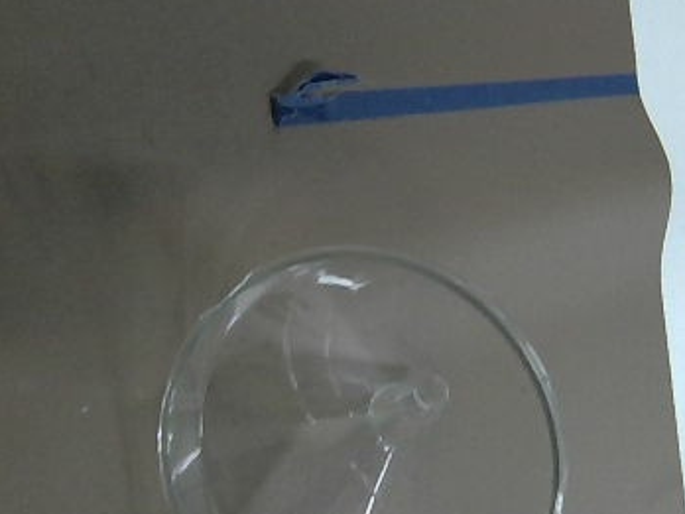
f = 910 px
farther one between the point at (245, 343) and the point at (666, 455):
The point at (666, 455).
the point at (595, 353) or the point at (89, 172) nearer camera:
The point at (89, 172).
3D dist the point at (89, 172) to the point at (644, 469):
11.9 inches.
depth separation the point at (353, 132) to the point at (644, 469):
4.2 inches.
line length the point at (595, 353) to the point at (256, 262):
7.4 inches.
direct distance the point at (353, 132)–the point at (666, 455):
9.6 inches.
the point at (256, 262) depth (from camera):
11.5 inches.
